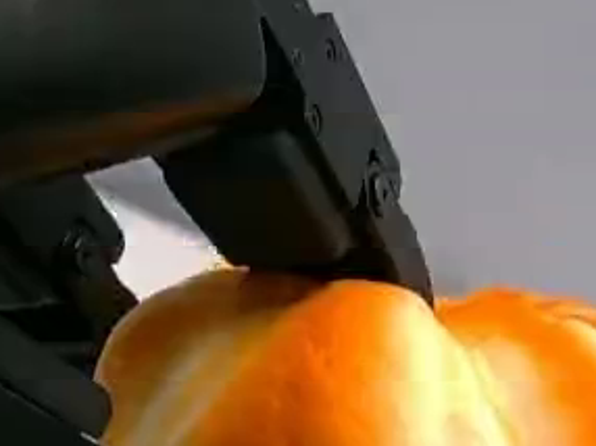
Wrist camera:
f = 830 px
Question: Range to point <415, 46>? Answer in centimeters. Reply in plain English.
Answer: Point <415, 46> appears at a camera distance of 41.3 cm.

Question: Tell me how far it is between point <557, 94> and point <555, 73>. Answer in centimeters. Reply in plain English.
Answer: The distance from point <557, 94> to point <555, 73> is 1.0 cm.

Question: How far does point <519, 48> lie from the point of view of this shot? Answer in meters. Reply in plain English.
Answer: In this image, the depth of point <519, 48> is roughly 0.405 m.

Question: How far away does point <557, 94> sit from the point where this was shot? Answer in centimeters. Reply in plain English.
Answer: The estimated depth of point <557, 94> from the camera is 41.0 cm.

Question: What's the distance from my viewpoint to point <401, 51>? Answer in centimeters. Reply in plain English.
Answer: Looking through the camera, point <401, 51> is about 41.5 cm away.

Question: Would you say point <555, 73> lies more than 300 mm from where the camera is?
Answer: yes

